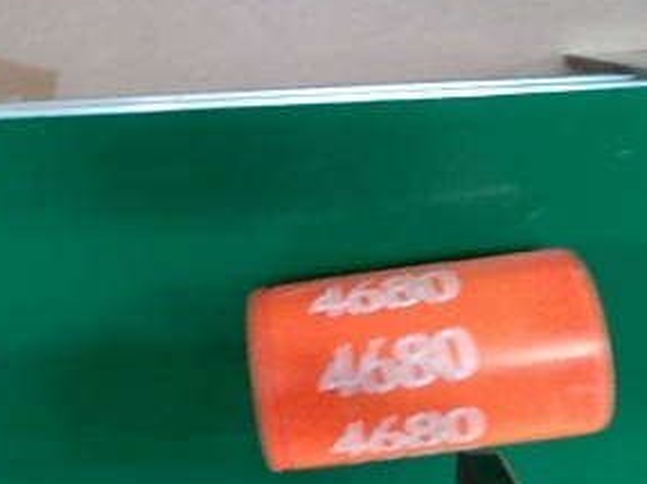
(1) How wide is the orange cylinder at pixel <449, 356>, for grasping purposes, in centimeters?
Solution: 4.5 centimeters
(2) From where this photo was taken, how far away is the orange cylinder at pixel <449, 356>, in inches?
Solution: 8.1 inches
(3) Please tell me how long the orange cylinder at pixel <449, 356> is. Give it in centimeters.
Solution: 8.4 centimeters
